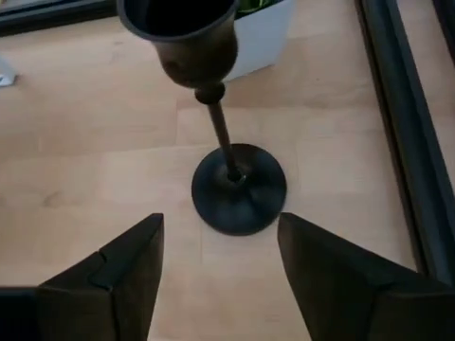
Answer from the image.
Quick check: is the black candle holder at column 240, row 188 left or right of the hand in the frame? Answer: right
In this view, are the fingertips located to the left of the dark hollow round form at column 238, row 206? (Y/N) Answer: Y
